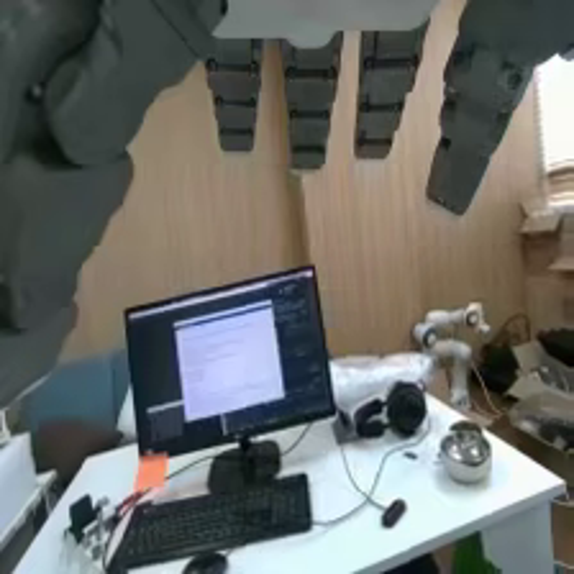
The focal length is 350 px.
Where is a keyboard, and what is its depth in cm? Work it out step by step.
Location: (278, 508)
Endpoints: (123, 539), (309, 502)
Size in pixels = sqrt((309 - 123)^2 + (539 - 502)^2) = 190 px
Physical size ≈ 43.5 cm
Depth = focal length * physical size / size in pixels = 350 * 43.5 / 190 = 80.1 cm
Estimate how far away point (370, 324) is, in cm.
268.3
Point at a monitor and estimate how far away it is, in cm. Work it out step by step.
Location: (231, 362)
Endpoints: (133, 386), (325, 341)
Size in pixels = sqrt((325 - 133)^2 + (386 - 341)^2) = 197 px
Physical size ≈ 53.9 cm
Depth = focal length * physical size / size in pixels = 350 * 53.9 / 197 = 95.8 cm
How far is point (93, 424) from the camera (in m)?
2.102
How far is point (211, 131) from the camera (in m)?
2.630
